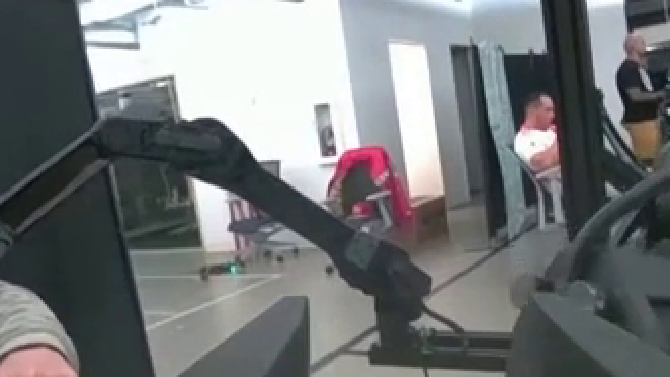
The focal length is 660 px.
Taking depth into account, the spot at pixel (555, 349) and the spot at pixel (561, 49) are 60 centimetres apart.
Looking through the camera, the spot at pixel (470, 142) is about 551 centimetres away.
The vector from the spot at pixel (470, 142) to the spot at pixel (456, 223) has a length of 70 centimetres.
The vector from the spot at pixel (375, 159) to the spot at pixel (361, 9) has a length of 126 centimetres.
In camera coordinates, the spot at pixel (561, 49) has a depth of 64 centimetres.
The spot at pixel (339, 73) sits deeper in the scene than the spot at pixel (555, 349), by 542 centimetres.
